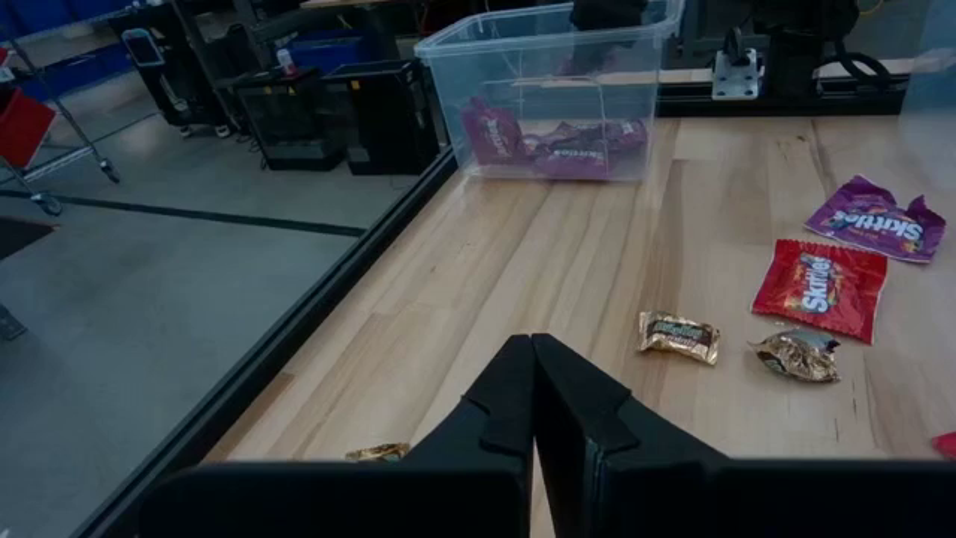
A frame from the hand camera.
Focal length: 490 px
Sweeping sideways from the photo's centre, which direction gets you to the edge without ever passing the red packet located at (822, 289), right or left?
Answer: left
Mirror this picture across its horizontal midline: is the topmost purple packet located at (861, 218) now left or right of centre?
Answer: right
Would the left arm have the shorter reach to the topmost purple packet located at (861, 218), if arms stood at the photo's left and right edges?
Answer: no
From the wrist camera's view, if the gripper slides left, is it moving away from or toward the red packet located at (822, 289)?
Answer: away from
